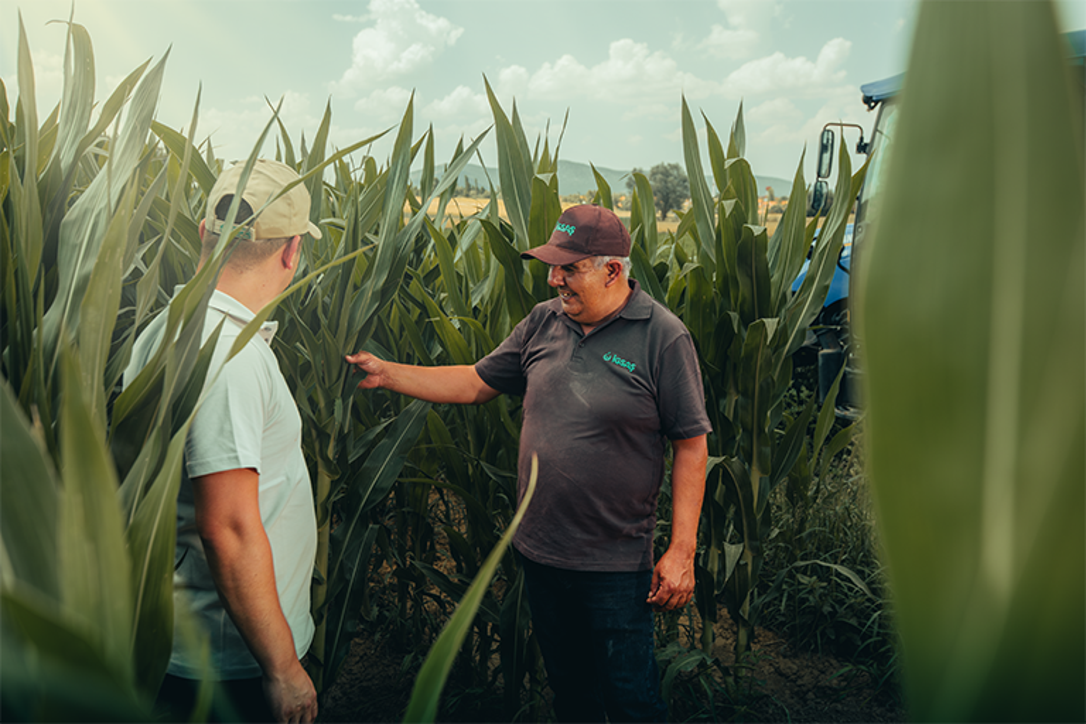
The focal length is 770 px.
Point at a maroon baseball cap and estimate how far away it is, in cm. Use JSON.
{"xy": [583, 236], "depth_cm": 182.4}
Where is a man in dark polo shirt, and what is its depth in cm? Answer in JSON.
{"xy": [593, 464], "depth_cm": 176.7}
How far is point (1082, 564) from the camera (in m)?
0.412
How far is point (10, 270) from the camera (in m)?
0.926
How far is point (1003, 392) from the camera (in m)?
0.403
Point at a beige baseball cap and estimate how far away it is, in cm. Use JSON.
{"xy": [260, 195], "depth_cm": 143.4}
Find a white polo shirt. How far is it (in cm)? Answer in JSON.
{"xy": [283, 491], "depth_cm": 143.6}
